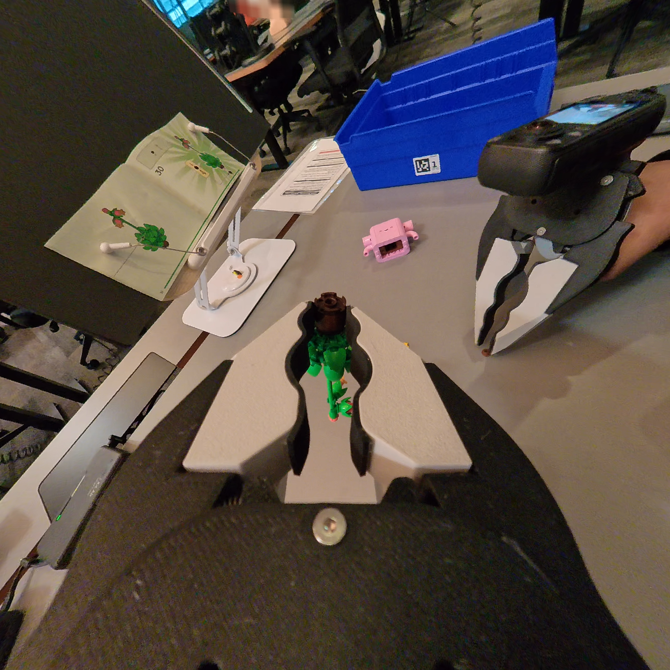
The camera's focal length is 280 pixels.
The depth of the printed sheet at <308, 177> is 26.3 in.
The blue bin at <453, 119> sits 14.9 in from the camera.
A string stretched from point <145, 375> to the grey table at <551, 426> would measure 22.4 in.
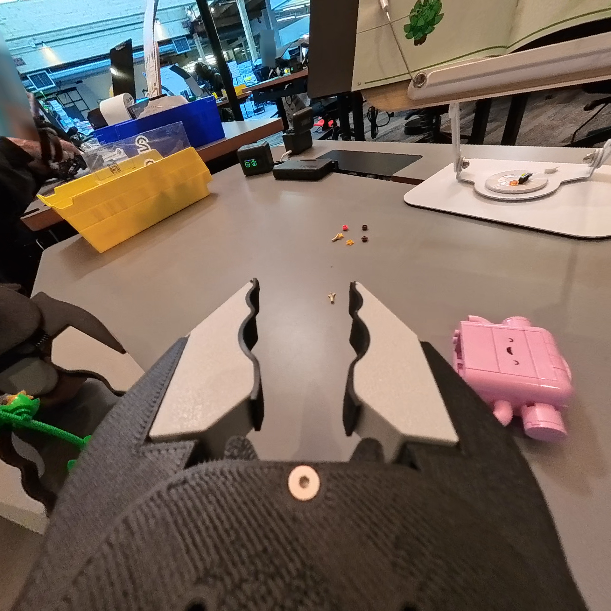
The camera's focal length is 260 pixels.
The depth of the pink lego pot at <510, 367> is 5.5 in.
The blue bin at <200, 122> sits 29.5 in from the camera.
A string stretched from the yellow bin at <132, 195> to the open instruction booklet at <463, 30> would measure 21.5 in.
